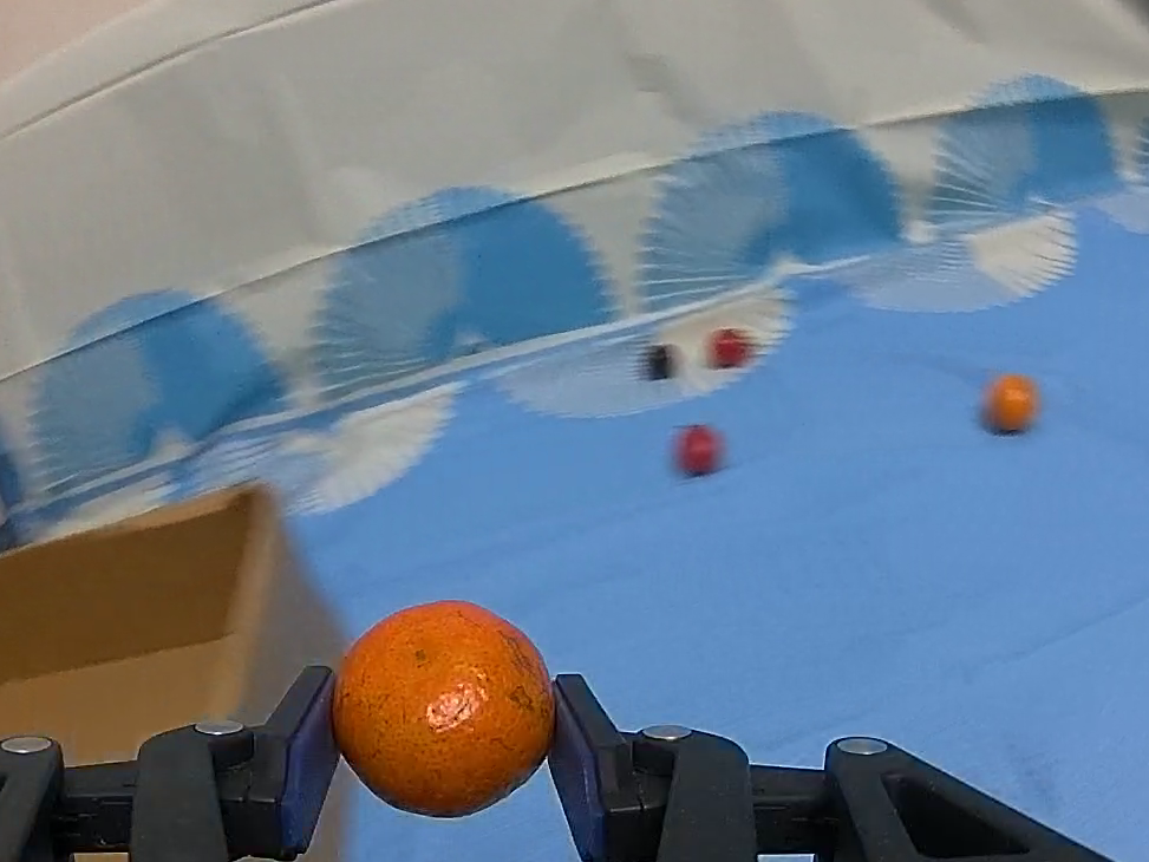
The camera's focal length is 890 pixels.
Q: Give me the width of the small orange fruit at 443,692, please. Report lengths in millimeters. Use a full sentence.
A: The true width of the small orange fruit at 443,692 is 33 millimeters.
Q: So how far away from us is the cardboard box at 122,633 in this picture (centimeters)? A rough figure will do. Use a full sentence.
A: The camera is separated from the cardboard box at 122,633 by 56 centimeters.
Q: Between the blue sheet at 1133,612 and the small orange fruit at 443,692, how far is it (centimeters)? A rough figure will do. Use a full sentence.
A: The direct distance between the small orange fruit at 443,692 and the blue sheet at 1133,612 works out to 42 centimeters.
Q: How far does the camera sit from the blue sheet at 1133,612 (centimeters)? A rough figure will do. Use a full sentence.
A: Relative to the camera, the blue sheet at 1133,612 sits at a depth of 35 centimeters.
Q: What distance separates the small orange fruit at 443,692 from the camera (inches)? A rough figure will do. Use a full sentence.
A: In this image, the depth of the small orange fruit at 443,692 is roughly 5 inches.
